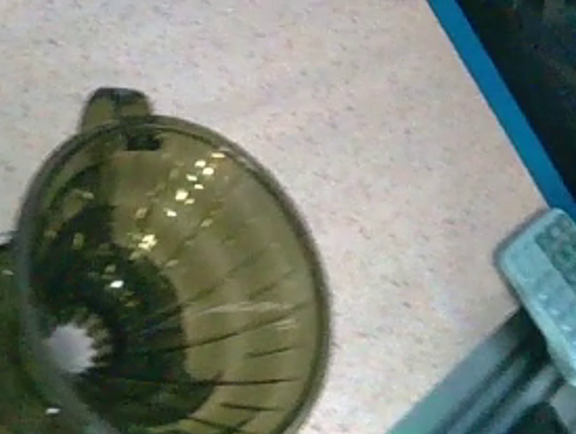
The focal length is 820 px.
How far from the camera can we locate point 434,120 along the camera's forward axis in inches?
26.12

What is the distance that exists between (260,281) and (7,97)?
21.4 centimetres

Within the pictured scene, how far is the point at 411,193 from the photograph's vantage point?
606mm

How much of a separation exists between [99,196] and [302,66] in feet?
1.14

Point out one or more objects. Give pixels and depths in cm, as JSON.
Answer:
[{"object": "dripper", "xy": [166, 300], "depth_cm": 29.0}]

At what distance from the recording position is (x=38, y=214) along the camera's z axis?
0.21m

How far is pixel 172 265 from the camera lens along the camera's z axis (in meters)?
0.29

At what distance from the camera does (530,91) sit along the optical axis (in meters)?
0.76

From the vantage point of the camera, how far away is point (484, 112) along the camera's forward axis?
0.72 metres

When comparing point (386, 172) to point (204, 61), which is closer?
point (204, 61)

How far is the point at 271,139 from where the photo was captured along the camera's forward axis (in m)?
0.53

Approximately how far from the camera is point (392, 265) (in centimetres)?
56.5

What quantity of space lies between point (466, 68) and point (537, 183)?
12.1cm

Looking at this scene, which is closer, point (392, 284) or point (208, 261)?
point (208, 261)

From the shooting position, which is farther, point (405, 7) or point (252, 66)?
point (405, 7)

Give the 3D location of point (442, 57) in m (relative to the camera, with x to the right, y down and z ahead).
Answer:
(0.133, -0.139, 0.707)

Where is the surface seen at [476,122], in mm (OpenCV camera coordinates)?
(159, -81, 701)

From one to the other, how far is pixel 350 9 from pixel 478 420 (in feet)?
1.05
